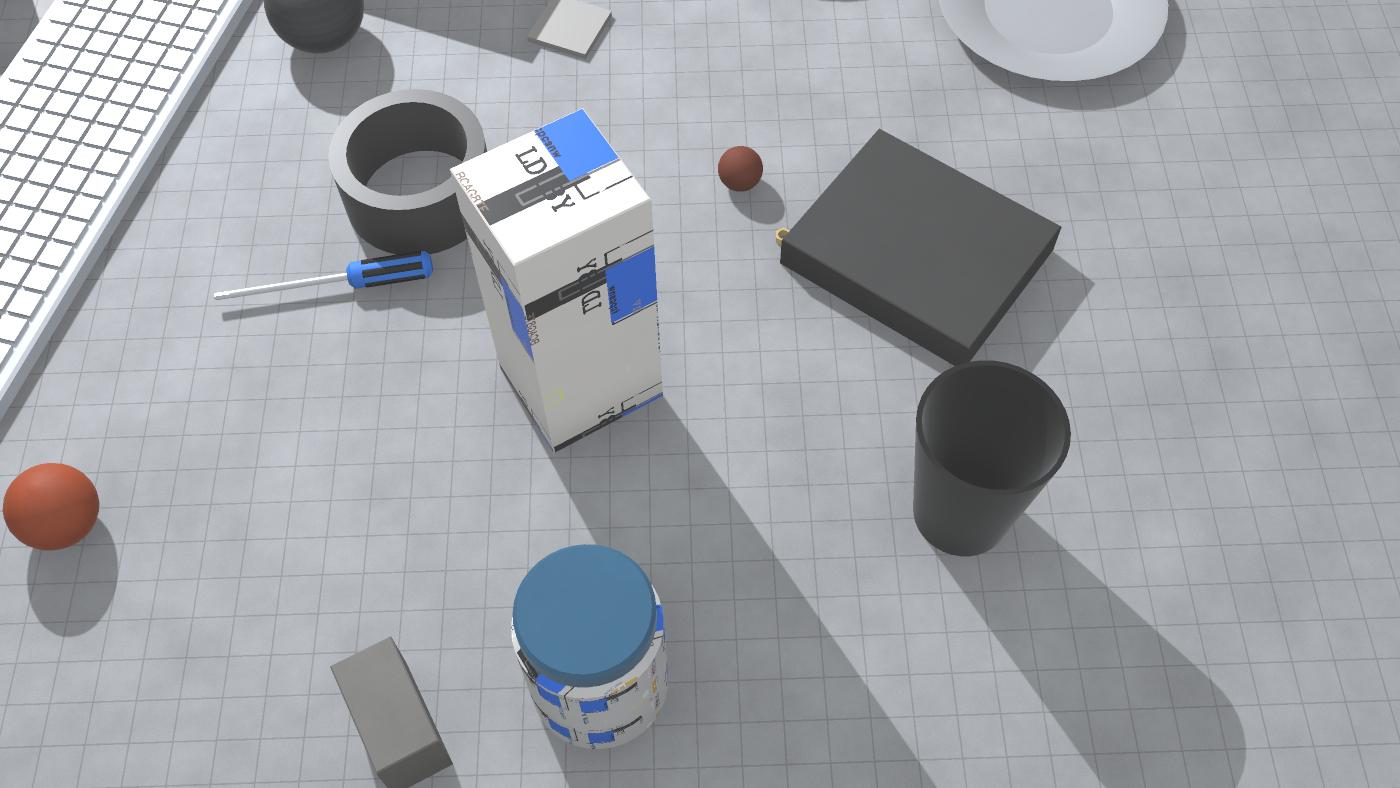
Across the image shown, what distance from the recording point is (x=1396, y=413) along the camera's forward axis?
0.820 m

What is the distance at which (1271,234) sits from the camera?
0.886 metres

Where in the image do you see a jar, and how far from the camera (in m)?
[591, 645], 0.633 m

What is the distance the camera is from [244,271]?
87.6 centimetres

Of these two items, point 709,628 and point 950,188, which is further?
point 950,188

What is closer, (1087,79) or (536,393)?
(536,393)

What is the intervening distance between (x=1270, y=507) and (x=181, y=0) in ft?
2.615

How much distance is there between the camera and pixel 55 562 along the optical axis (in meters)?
0.777

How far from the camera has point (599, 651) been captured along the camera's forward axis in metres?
0.632

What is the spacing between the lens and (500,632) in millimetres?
754

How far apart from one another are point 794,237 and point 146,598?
433 mm

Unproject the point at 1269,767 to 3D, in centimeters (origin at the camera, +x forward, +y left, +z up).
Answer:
(71.5, -29.7, -19.5)

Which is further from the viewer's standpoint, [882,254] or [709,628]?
[882,254]

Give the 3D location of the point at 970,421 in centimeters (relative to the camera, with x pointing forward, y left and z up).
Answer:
(75.8, -14.9, -1.5)

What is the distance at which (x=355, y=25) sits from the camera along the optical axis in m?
0.945

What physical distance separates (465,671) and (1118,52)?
1.983ft

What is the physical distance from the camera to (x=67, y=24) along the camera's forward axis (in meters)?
0.964

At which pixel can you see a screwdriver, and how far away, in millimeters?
[356, 274], 855 millimeters

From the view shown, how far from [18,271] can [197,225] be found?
4.33 inches
